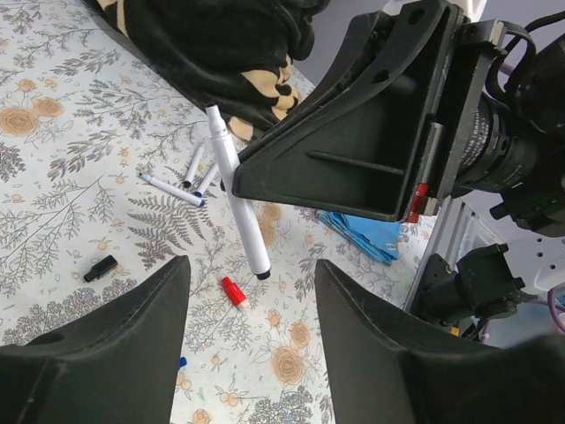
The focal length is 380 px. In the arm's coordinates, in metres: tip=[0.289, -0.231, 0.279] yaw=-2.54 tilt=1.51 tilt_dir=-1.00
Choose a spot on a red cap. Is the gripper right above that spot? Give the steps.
Red cap: pixel (234, 291)
Where the gripper would land: (123, 390)
Offset right in the picture ≈ 0.098 m
Offset up in the picture ≈ 0.112 m
Picture right, in the arm's axes = (cos(yaw), sin(yaw)) = (cos(-2.54), sin(-2.54)) = (-0.824, -0.566)
Picture up, in the arm's axes = (-sin(yaw), cos(yaw)) = (0.566, -0.824)
Move = offset right * picture right + offset up * picture up = 0.098 * (-0.824, -0.566) + 0.112 * (0.566, -0.824) = (-0.017, -0.148) m
New position = tip + move = (0.289, -0.231) + (-0.017, -0.148) = (0.272, -0.379) m
Length of the move = sqrt((-0.017)^2 + (-0.148)^2) = 0.149 m
Lined up (within 0.02 m)? 0.149 >= 0.02, so no
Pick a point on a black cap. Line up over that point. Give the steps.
Black cap: pixel (99, 268)
Where the gripper would land: (123, 390)
Offset right in the picture ≈ -0.049 m
Offset up in the picture ≈ 0.107 m
Picture right, in the arm's axes = (cos(yaw), sin(yaw)) = (cos(-2.54), sin(-2.54)) = (-0.824, -0.566)
Picture up, in the arm's axes = (-sin(yaw), cos(yaw)) = (0.566, -0.824)
Move = offset right * picture right + offset up * picture up = -0.049 * (-0.824, -0.566) + 0.107 * (0.566, -0.824) = (0.101, -0.060) m
New position = tip + move = (0.289, -0.231) + (0.101, -0.060) = (0.390, -0.291) m
Length of the move = sqrt(0.101^2 + (-0.060)^2) = 0.117 m
Lined up before moving (within 0.02 m)? 0.117 >= 0.02, so no
